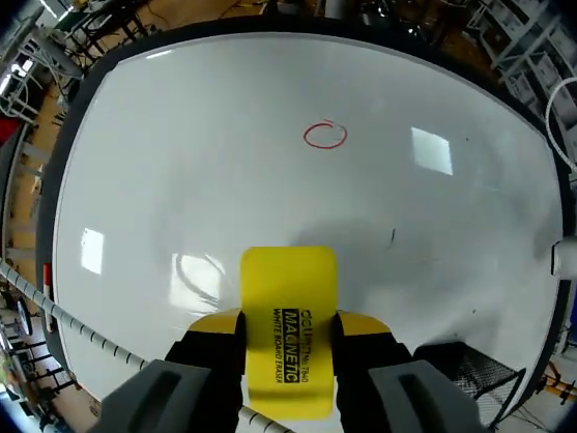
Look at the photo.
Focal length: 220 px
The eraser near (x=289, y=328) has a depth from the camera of 4 in.
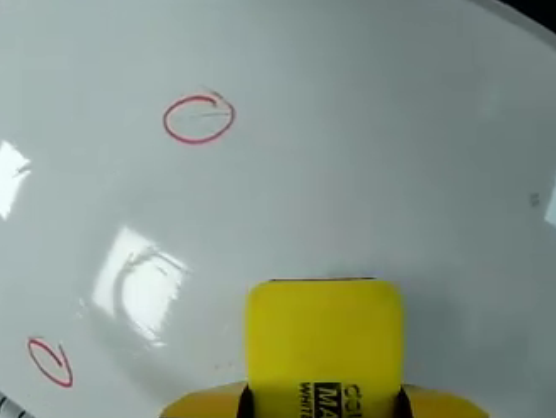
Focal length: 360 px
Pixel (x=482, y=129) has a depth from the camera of 6 in.
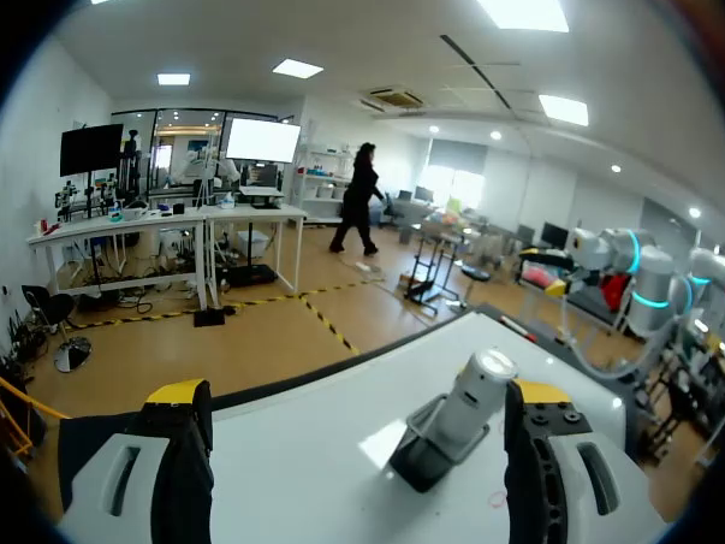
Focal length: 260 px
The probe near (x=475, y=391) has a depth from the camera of 7 in.
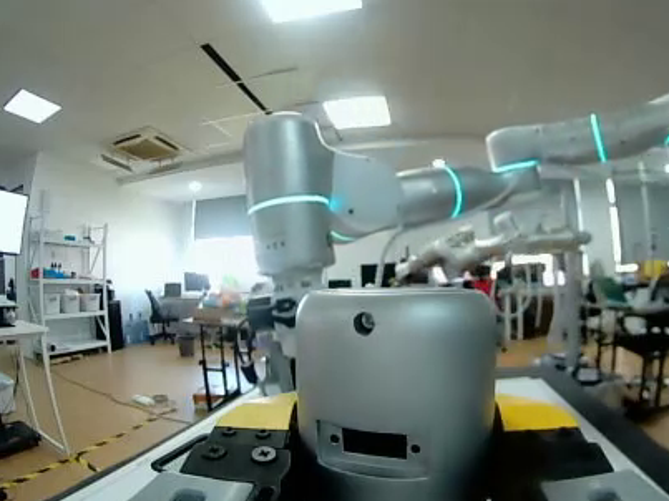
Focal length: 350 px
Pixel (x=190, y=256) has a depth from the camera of 215 in.
